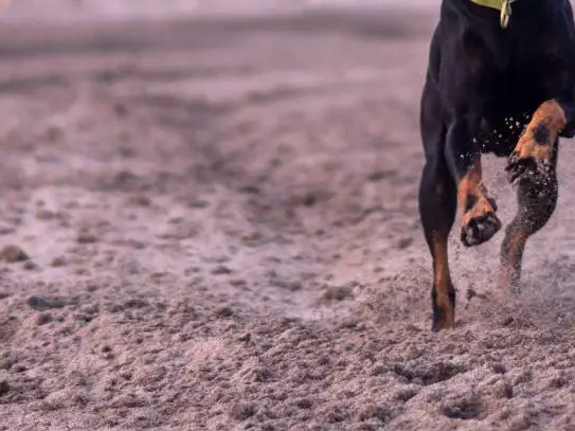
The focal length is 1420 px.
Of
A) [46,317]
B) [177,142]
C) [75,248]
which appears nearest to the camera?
[46,317]

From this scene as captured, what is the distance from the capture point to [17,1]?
3056cm

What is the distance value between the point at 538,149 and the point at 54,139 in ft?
22.5

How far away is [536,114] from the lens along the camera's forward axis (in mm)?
5112

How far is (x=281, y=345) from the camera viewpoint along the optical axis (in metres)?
5.34

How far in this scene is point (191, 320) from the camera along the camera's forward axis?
580cm

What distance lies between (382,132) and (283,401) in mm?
6885

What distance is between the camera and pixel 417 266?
6659mm

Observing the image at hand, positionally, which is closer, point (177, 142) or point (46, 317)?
point (46, 317)

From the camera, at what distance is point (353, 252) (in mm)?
7306

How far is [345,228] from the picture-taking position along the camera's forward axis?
26.2 feet

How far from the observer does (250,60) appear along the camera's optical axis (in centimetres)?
1800

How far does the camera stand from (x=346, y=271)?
6.91 metres

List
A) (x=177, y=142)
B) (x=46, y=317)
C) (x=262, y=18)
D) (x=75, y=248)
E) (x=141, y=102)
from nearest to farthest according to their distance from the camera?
(x=46, y=317) → (x=75, y=248) → (x=177, y=142) → (x=141, y=102) → (x=262, y=18)

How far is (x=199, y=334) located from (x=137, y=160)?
16.0 ft

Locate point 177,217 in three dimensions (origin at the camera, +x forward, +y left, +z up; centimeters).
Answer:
(824, 64, -1)

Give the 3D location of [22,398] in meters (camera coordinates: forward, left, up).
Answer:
(5.03, 0.94, -0.65)

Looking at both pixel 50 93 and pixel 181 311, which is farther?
pixel 50 93

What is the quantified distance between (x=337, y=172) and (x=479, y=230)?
481 cm

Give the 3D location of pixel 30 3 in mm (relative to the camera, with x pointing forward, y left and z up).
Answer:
(30379, 5544, 4562)

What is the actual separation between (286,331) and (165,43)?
15346mm

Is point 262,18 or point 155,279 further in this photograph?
point 262,18

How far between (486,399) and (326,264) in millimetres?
2715
